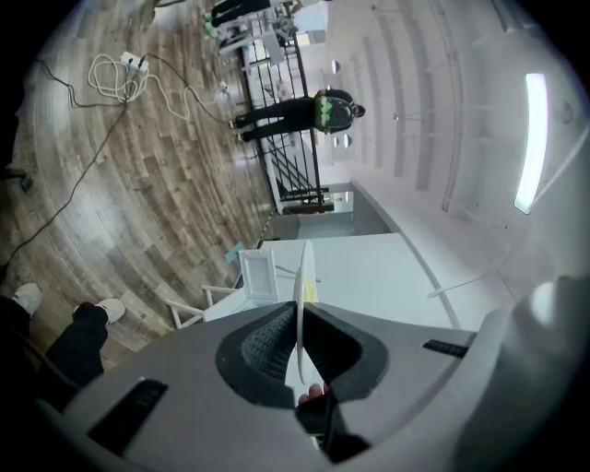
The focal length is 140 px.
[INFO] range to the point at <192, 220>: 99.8 centimetres.
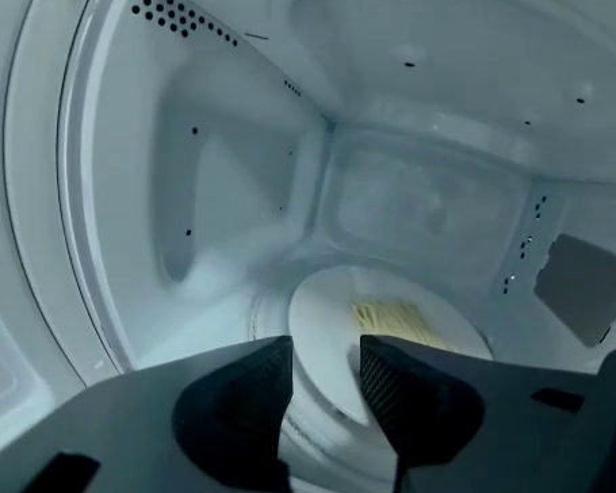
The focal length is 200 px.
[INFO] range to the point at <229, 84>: 10.6 centimetres.
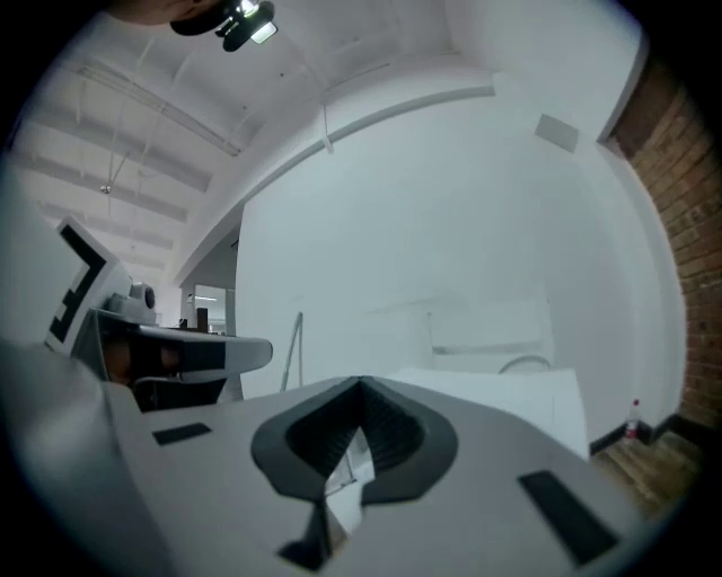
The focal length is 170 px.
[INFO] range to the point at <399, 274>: 68.5 centimetres.
